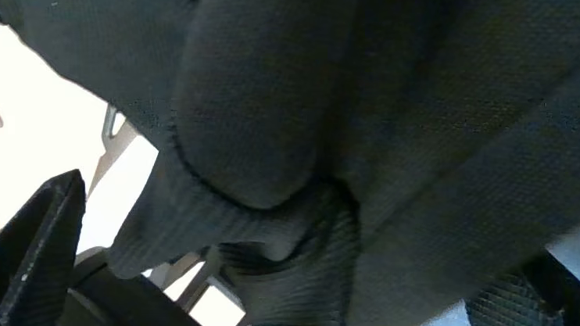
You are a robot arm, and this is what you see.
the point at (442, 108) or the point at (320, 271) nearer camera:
the point at (442, 108)
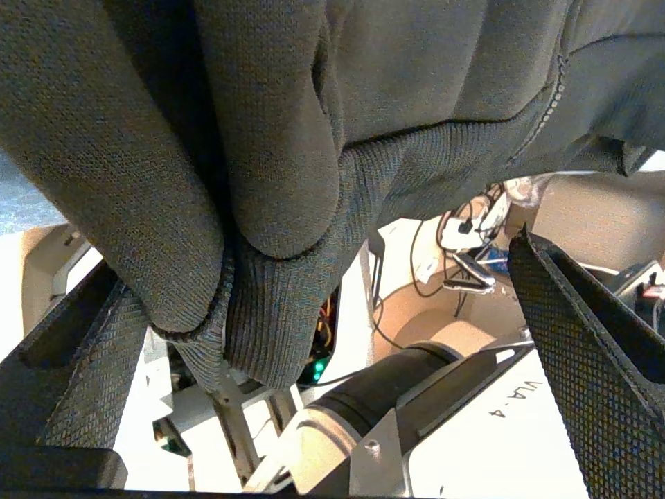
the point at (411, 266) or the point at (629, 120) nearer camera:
the point at (629, 120)
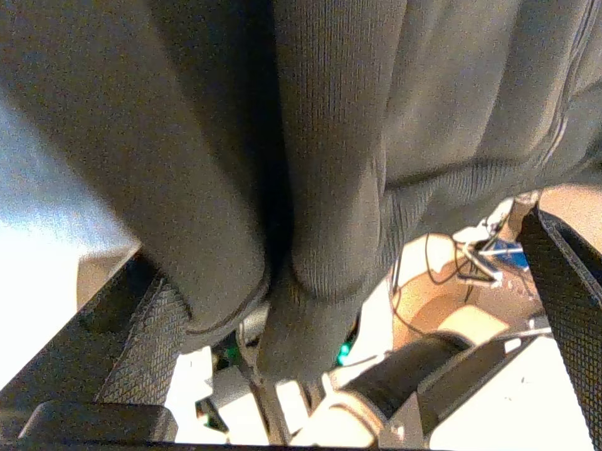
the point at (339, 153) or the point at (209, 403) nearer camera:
the point at (339, 153)
